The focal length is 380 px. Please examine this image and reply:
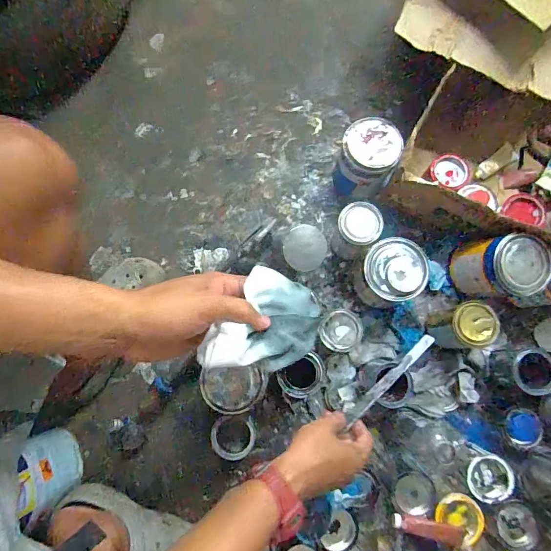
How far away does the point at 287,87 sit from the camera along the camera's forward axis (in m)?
0.821

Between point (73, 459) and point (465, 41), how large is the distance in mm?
999

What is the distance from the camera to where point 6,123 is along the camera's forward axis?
0.328m

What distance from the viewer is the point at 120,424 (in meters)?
0.683

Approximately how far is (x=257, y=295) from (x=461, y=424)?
50.8 cm

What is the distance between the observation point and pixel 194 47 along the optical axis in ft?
2.780

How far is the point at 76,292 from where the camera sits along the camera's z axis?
29.6cm

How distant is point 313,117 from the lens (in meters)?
0.805

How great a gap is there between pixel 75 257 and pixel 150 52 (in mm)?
659

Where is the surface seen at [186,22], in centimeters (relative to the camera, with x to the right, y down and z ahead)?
(-20.8, -59.4, 89.5)

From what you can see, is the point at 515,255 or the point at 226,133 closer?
the point at 515,255

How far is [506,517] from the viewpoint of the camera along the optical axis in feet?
1.992

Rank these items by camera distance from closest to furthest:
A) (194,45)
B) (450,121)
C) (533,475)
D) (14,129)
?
(14,129) → (533,475) → (450,121) → (194,45)

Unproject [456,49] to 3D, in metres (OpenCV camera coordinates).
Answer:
(0.309, -0.386, 0.652)

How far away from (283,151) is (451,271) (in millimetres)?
410

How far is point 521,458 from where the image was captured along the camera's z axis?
0.603 metres

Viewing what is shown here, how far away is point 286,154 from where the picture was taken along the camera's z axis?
79.6 cm

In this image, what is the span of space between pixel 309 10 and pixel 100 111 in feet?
1.824

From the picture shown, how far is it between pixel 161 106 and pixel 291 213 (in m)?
0.369

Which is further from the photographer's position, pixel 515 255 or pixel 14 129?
pixel 515 255

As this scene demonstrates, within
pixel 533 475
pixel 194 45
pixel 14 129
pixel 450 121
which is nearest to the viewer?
pixel 14 129

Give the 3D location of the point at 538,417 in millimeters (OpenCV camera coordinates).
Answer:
(421, 228, 611)

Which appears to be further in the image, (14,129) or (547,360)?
(547,360)
